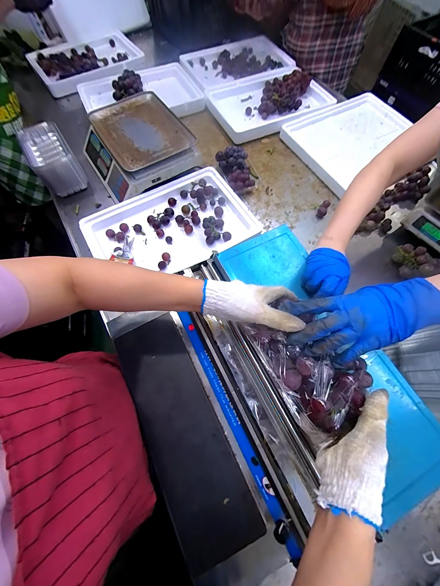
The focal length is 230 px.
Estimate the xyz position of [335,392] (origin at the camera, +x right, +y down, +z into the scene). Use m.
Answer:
(0.142, 0.122, 0.278)

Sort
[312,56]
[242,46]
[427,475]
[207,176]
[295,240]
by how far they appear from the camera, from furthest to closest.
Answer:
1. [242,46]
2. [312,56]
3. [207,176]
4. [295,240]
5. [427,475]

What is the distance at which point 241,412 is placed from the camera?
0.35 metres

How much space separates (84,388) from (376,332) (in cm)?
35.5

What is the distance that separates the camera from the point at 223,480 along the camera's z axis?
36.6 centimetres

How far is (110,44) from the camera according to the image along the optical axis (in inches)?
50.09

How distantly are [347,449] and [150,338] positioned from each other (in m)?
0.36

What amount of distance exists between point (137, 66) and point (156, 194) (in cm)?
104.9

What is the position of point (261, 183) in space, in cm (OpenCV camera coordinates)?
(14.2, -37.8, 77.6)

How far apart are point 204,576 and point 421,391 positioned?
0.50 m

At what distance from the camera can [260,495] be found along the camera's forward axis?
363 mm

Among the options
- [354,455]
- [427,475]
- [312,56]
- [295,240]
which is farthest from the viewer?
[312,56]

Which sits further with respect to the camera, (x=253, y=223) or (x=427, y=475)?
(x=253, y=223)

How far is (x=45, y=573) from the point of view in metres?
0.16

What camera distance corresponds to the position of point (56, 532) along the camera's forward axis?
178mm

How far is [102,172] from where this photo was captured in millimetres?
778

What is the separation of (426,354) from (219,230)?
54.9 centimetres

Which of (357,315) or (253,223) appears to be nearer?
(357,315)

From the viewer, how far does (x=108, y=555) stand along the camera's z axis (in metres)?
0.21

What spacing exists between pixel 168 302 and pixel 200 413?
22.1 cm

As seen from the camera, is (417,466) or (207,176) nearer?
(417,466)

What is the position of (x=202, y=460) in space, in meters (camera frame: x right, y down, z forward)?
(-0.029, 0.281, 0.379)

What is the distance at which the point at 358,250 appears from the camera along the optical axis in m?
0.69
